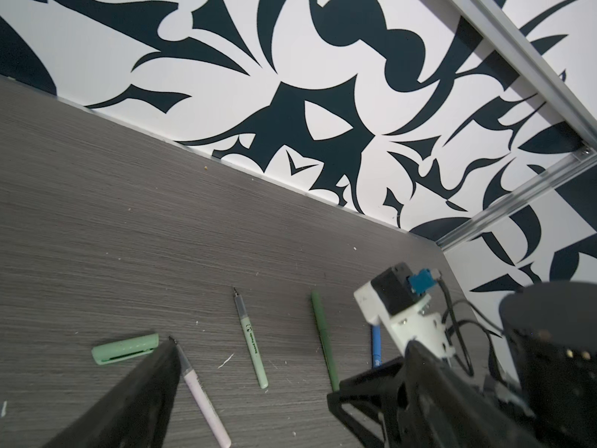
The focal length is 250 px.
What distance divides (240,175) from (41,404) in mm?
395

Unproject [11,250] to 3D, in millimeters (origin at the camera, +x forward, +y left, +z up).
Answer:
(251, 303, -26)

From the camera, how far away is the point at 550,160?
65.3 centimetres

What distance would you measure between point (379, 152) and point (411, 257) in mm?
291

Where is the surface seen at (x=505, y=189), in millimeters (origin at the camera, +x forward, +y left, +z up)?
(719, -574, 92)

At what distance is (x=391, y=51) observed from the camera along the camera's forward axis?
42.3 cm

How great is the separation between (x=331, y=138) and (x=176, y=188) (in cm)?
32.4

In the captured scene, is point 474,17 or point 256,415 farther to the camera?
point 474,17

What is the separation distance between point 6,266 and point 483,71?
0.740 m

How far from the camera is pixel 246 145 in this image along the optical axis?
51.7 centimetres

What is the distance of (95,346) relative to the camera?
0.817ft

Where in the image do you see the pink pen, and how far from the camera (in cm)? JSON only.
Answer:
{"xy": [199, 396], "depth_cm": 26.7}

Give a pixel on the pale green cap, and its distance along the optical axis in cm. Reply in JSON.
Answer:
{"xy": [126, 348], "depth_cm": 25.3}

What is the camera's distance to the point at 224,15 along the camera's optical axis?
355 mm

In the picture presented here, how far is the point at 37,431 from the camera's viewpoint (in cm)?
20.3

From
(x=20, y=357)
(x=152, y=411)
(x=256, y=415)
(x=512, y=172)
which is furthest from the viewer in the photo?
(x=512, y=172)

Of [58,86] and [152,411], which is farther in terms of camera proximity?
[58,86]

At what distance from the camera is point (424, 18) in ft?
1.286

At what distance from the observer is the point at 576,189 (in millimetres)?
638
